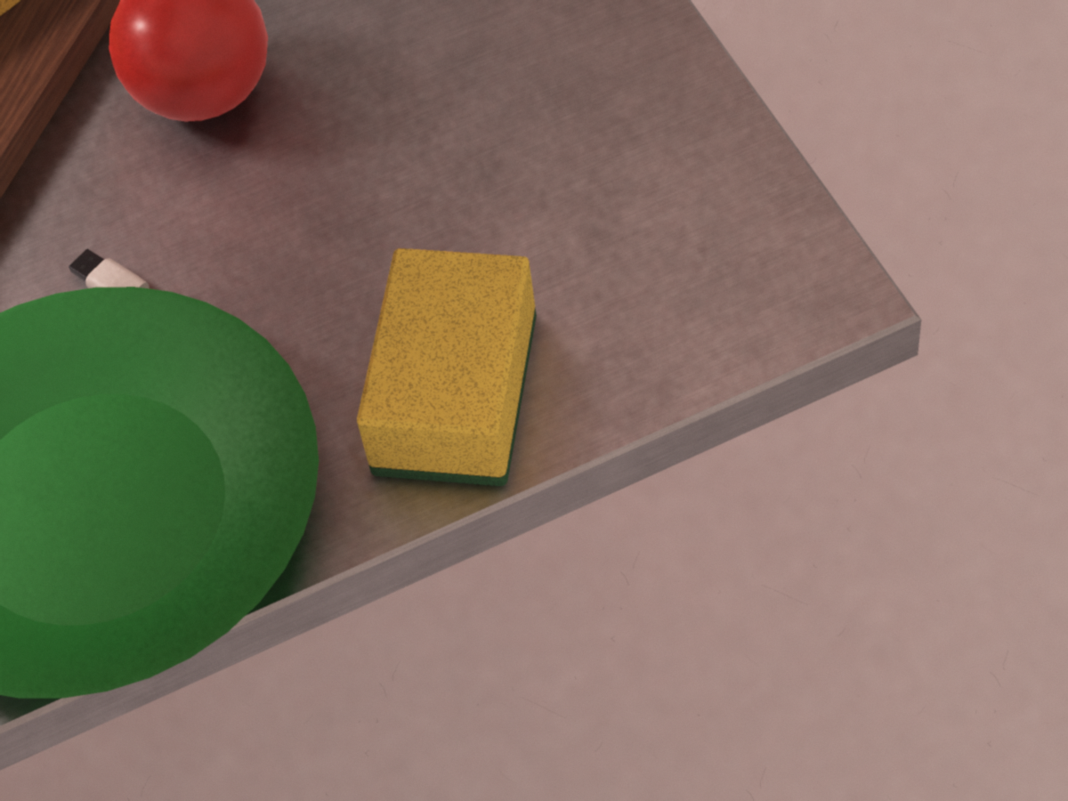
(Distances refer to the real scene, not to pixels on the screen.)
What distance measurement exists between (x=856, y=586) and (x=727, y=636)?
0.327 feet

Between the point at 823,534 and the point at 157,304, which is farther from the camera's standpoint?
the point at 823,534

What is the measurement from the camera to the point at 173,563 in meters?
0.895

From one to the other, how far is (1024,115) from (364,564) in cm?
108.3

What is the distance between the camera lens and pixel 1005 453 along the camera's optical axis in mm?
1653

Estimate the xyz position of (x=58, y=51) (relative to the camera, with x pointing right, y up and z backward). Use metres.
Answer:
(-0.218, 0.160, -1.036)

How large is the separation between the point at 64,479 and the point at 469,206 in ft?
0.695

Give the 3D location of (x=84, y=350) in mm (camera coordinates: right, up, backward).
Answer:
(-189, 21, -947)

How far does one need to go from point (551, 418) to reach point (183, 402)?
0.502 ft

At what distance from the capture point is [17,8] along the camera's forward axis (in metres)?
1.053

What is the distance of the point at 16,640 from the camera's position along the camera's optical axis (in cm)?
87.6

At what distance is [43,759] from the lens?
158.0cm

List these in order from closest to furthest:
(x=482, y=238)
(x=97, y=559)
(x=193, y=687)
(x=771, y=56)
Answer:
(x=97, y=559)
(x=482, y=238)
(x=193, y=687)
(x=771, y=56)

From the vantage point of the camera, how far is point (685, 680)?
1573 millimetres

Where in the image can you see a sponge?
[449,367]

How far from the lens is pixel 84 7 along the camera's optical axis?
105.0 cm

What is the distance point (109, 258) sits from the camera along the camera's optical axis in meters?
0.979

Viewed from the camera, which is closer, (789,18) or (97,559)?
(97,559)
